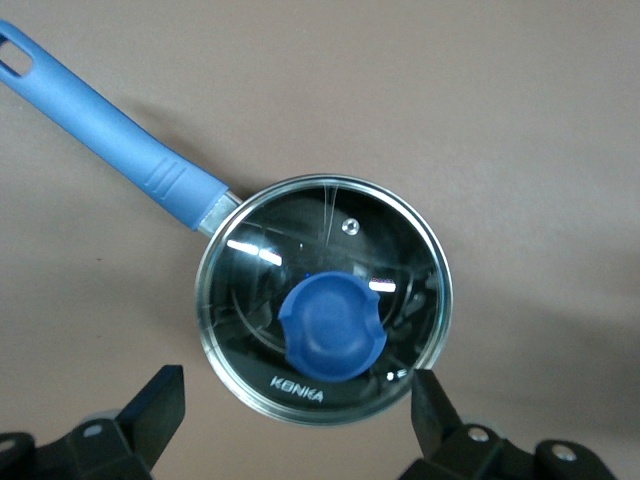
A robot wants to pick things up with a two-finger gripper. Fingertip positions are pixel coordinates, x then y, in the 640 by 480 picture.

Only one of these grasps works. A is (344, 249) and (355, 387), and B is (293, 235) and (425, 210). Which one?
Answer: A

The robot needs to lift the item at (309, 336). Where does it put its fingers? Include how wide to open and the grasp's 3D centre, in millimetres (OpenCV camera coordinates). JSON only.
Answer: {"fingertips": [[268, 339], [391, 300]], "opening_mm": 76, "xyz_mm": [4, 45, 229]}

